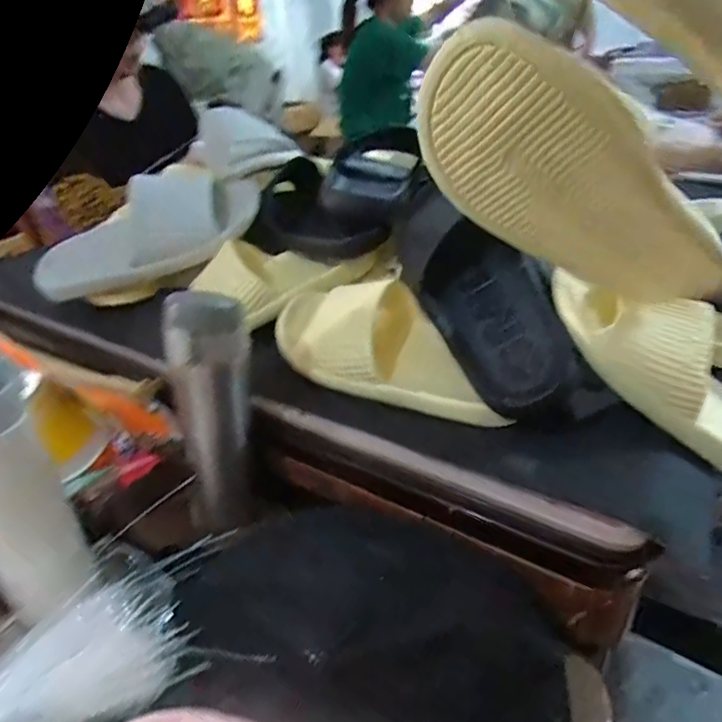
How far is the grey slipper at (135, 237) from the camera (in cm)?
65.3
